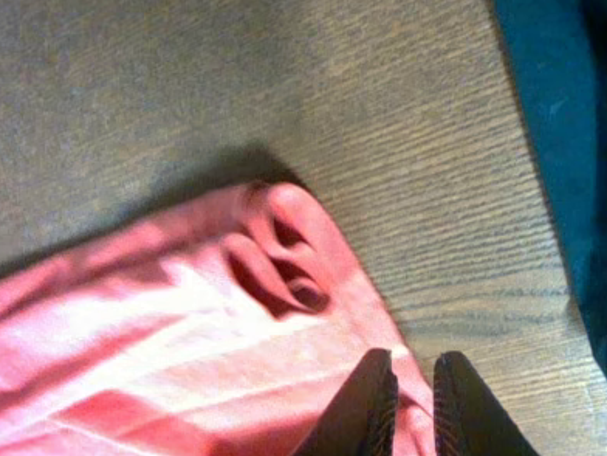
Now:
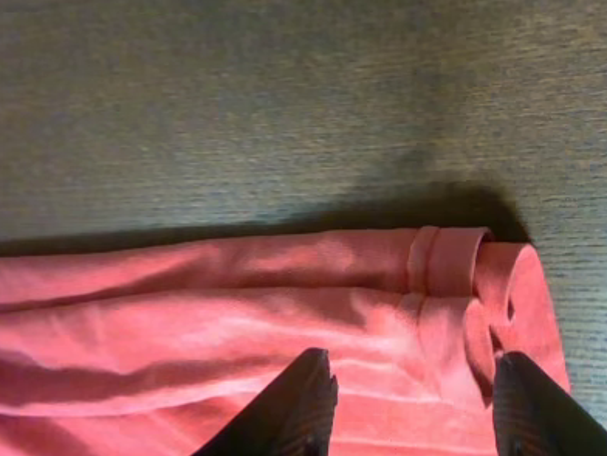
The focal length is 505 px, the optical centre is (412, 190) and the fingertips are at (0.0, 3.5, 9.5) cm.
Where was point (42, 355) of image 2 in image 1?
out of view
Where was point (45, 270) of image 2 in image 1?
out of view
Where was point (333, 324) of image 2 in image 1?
[159, 291]
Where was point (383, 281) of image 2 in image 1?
[183, 243]
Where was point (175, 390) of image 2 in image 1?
[62, 390]
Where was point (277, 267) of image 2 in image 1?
[109, 258]
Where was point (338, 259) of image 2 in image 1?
[150, 237]
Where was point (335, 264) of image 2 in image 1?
[148, 242]
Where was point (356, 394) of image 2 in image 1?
[218, 352]
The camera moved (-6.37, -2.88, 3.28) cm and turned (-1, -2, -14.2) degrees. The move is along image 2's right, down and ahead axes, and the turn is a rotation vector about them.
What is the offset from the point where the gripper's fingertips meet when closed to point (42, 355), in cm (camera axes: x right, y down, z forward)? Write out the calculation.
Same point in image 1: out of view, so can't triangulate
Depth: about 19.5 cm
Right of the camera: about -14.5 cm
Down from the camera: about 6.5 cm
From the fingertips = (right, down, depth) - fingertips = (-14.5, 6.5, 19.5) - (0.0, 3.5, 9.5) = (-14.5, 3.0, 10.0) cm
Between the fingers? no
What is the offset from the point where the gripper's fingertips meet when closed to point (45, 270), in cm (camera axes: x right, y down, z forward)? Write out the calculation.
Same point in image 1: out of view, so can't triangulate
Depth: about 19.0 cm
Right of the camera: about -14.0 cm
Down from the camera: about 3.0 cm
From the fingertips = (right, down, depth) - fingertips = (-14.0, 3.0, 19.0) - (0.0, 3.5, 9.5) = (-14.0, -0.5, 9.5) cm
Between the fingers? no
